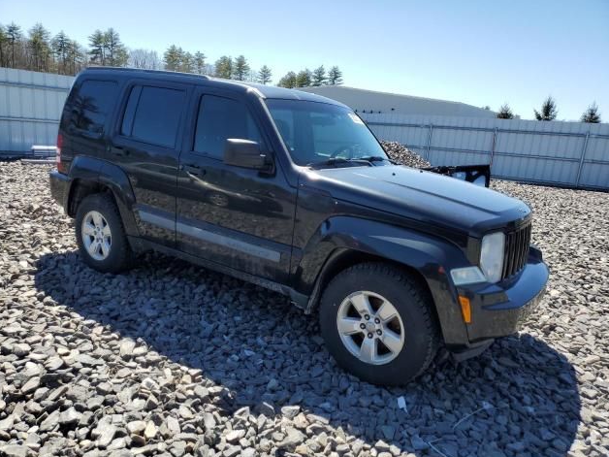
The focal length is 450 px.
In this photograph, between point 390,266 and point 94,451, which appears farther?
point 390,266

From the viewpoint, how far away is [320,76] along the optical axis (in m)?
74.8

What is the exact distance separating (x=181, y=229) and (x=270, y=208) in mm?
1071

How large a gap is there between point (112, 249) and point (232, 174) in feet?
6.05

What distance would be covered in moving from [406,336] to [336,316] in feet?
1.78

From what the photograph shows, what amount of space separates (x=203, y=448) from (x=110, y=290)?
2.46 meters

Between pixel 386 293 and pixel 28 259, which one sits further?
pixel 28 259

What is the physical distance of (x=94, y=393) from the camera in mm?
2872

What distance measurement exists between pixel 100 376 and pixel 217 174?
70.7 inches

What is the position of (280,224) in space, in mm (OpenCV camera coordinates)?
(-188, -31, 3577)

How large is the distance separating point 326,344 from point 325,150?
165 centimetres

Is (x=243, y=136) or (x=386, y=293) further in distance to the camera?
(x=243, y=136)

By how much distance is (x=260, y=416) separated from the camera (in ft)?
9.22

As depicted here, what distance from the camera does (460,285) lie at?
9.33 ft

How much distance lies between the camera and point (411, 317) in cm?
299

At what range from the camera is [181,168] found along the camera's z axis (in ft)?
13.5

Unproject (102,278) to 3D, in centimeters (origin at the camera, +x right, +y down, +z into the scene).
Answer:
(-212, 53, 474)

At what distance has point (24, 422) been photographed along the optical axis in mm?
2610

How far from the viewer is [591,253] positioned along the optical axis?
7044 millimetres

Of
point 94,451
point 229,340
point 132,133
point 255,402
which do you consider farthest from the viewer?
point 132,133

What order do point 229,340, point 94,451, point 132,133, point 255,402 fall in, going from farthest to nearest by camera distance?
point 132,133 → point 229,340 → point 255,402 → point 94,451

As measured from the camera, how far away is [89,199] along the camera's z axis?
4900mm

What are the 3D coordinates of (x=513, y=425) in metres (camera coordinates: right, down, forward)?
(1.38, 1.30, 2.97)
